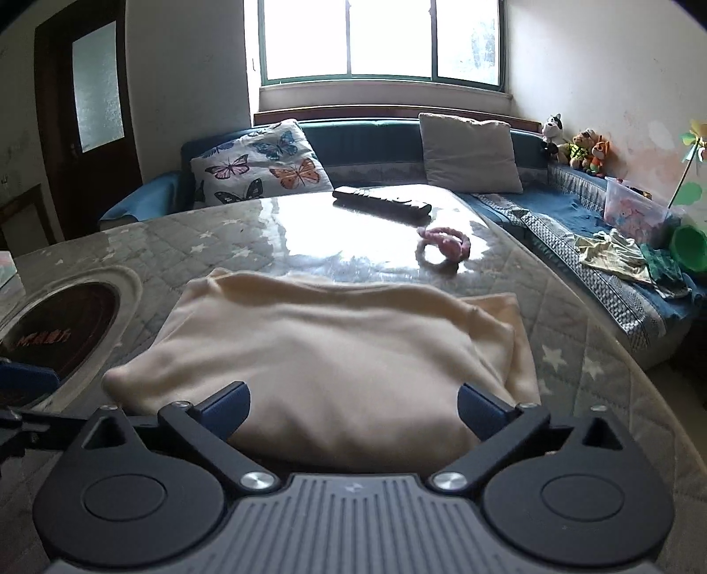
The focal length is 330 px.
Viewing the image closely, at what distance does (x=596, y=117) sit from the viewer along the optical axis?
134.5 cm

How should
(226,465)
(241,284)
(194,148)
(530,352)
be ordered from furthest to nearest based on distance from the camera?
1. (194,148)
2. (241,284)
3. (530,352)
4. (226,465)

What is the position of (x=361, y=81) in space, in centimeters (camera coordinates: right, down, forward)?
(6.8, -168.5, 204.9)

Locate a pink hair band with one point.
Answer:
(444, 243)

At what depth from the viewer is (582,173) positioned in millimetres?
1475

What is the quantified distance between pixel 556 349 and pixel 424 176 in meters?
1.747

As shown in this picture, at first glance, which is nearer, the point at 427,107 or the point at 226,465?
the point at 226,465

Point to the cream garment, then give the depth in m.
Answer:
(335, 348), 0.203 m

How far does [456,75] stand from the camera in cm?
215.7

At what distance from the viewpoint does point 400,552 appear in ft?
0.129

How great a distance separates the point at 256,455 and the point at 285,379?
48 mm

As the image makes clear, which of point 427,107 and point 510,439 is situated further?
point 427,107

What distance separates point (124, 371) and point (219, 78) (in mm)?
1965

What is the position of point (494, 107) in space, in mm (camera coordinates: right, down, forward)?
(1206, -1681, 2226)

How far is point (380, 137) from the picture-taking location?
1.659 metres

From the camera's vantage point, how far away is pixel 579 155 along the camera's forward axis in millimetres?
1506

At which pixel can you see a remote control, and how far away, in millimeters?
[382,205], 473 millimeters

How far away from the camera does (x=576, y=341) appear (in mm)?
231

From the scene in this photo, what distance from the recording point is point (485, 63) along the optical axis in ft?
6.877

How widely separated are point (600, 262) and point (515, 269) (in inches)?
39.19
